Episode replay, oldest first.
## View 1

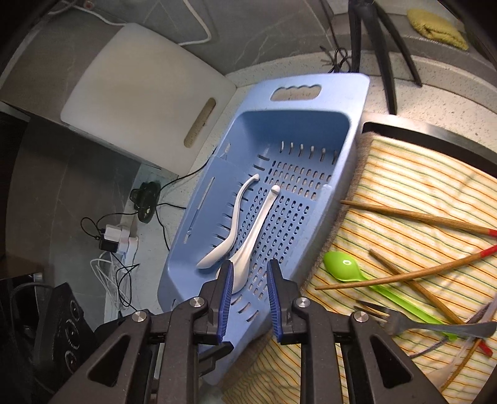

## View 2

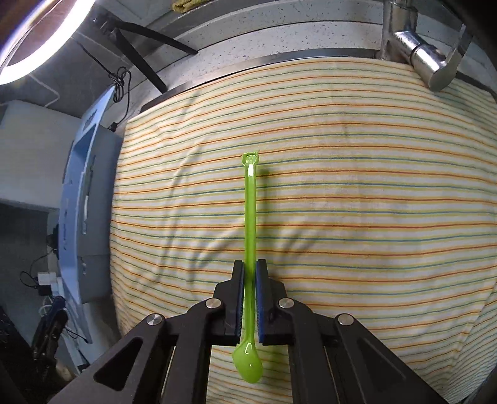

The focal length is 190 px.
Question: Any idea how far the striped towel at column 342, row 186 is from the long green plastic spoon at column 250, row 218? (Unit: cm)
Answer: 6.4

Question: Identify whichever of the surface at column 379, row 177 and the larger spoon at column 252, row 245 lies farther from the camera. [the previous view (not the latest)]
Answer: larger spoon at column 252, row 245

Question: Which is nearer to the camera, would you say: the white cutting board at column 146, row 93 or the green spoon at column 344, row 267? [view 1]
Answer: green spoon

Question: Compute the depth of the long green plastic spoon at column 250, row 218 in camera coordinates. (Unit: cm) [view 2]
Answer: 12.3

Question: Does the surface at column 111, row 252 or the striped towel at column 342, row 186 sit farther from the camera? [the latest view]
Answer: surface at column 111, row 252

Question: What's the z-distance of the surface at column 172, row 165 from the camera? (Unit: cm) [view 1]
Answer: 41.2

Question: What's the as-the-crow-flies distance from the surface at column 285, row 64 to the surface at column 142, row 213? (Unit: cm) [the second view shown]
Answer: 20.9

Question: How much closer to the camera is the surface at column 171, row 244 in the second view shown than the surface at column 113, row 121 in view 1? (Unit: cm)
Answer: 12.3

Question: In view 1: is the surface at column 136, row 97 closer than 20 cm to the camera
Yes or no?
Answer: No

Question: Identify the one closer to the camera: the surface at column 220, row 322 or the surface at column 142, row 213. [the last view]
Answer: surface at column 220, row 322

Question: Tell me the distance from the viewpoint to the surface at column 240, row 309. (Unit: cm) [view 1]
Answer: 24.1

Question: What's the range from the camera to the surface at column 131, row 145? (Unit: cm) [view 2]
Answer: 20.8

